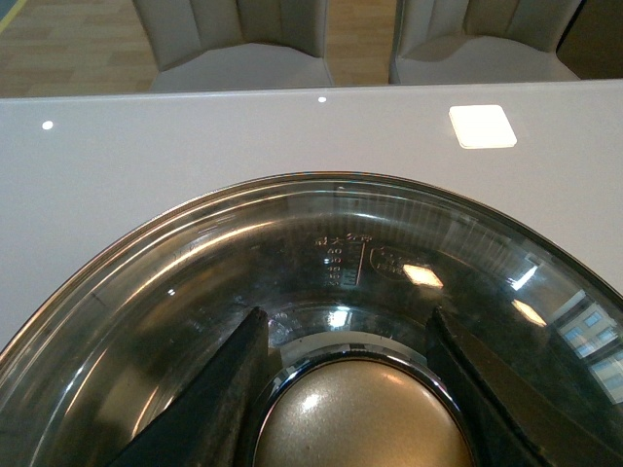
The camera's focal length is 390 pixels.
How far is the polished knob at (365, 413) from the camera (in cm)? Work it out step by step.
Real span ≈ 3.5 cm
Endpoints: (270, 413), (449, 413)
Span in pixels = 449 - 270 = 179 px
Depth = focal length × real span / span in pixels = 390 × 3.5 / 179 = 7.6 cm
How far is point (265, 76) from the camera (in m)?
0.995
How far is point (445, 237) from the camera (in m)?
0.177
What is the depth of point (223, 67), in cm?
102.3
